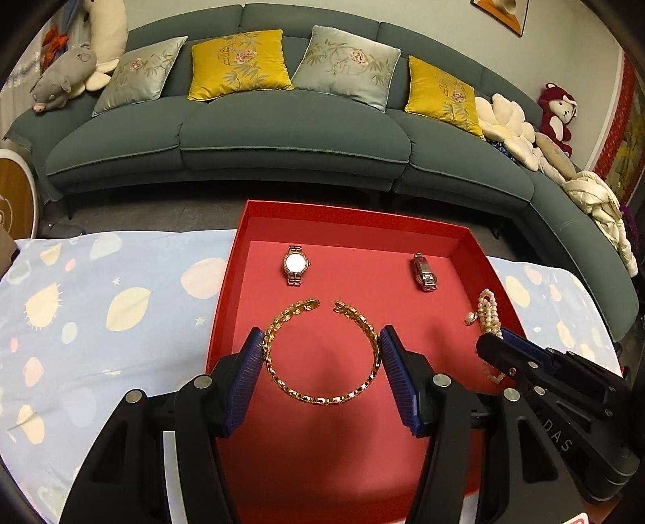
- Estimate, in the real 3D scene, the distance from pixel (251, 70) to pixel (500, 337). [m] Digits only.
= 1.078
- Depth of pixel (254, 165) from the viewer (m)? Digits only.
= 0.648
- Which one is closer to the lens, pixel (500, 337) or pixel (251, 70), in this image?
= pixel (500, 337)
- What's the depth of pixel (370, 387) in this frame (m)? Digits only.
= 0.167
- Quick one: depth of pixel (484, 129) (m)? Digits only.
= 0.889
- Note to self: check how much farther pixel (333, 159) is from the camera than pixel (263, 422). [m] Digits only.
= 0.526
